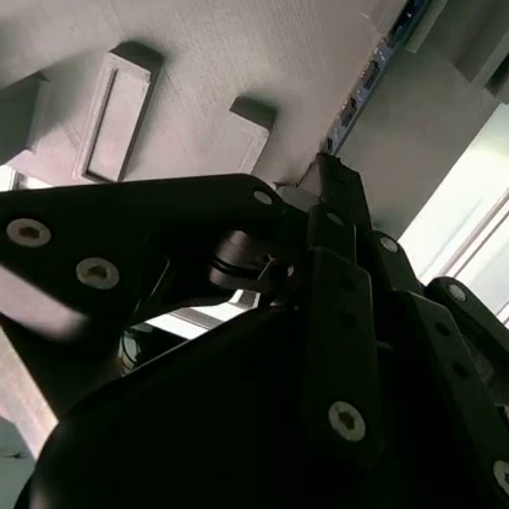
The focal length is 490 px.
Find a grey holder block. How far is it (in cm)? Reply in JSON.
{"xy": [130, 70], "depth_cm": 17.2}
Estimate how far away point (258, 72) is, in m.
0.18
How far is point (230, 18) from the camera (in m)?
0.17
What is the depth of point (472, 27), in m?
0.17
